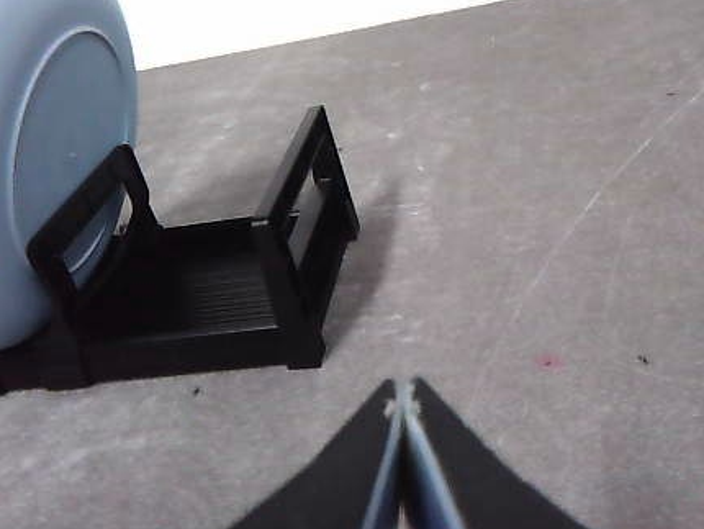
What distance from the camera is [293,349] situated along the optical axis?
13.08 inches

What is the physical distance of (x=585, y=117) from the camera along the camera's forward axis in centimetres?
47.0

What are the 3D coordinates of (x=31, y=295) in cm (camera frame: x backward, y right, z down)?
(-34.1, -14.2, 1.4)

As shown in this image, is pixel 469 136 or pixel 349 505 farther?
pixel 469 136

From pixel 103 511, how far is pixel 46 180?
145mm

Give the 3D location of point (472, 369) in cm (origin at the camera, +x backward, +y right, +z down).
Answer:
(-30.7, 5.1, 4.4)

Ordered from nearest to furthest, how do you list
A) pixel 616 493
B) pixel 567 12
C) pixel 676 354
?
1. pixel 616 493
2. pixel 676 354
3. pixel 567 12

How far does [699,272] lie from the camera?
318 millimetres

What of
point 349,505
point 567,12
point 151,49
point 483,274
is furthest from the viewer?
point 151,49

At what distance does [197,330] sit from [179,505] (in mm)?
86

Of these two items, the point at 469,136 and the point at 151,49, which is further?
the point at 151,49

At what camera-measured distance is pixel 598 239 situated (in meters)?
0.36

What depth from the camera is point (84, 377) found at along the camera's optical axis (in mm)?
364

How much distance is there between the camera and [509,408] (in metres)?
0.28

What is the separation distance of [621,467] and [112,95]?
30.2 centimetres

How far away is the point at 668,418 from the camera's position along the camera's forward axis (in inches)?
10.24

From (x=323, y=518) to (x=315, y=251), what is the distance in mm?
283

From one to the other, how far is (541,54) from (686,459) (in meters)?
0.41

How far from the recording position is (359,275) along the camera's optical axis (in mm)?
387

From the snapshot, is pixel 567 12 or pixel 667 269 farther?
pixel 567 12

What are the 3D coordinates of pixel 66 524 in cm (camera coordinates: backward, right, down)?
(-29.6, -11.0, 10.0)

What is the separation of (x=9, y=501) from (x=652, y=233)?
30.9 cm

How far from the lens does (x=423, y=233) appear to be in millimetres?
406
